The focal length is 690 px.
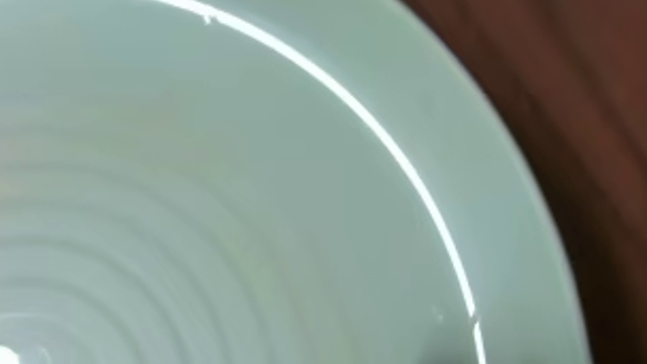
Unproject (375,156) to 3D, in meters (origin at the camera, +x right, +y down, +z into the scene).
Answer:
(0.010, -0.004, 0.122)

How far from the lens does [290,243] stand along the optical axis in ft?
0.399

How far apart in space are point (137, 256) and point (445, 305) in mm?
54

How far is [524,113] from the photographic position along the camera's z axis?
0.166 m

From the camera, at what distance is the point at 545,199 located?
156mm

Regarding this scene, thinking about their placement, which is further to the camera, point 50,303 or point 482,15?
point 482,15

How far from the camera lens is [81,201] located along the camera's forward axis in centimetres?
12.8

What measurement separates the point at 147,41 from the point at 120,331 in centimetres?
5.1

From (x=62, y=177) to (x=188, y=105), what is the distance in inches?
1.01

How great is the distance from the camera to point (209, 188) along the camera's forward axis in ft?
0.412

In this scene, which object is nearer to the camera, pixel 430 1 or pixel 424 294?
pixel 424 294

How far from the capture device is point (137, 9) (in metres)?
0.129

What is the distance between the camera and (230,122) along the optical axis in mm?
127

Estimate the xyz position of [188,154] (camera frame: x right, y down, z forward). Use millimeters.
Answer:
(-24, -5, 127)

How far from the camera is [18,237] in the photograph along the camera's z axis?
0.420ft

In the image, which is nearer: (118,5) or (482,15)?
(118,5)

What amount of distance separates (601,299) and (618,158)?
36mm

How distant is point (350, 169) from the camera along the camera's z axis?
0.402ft

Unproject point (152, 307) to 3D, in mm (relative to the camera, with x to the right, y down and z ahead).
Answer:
(-29, 22, 123)

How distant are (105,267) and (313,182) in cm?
3.9
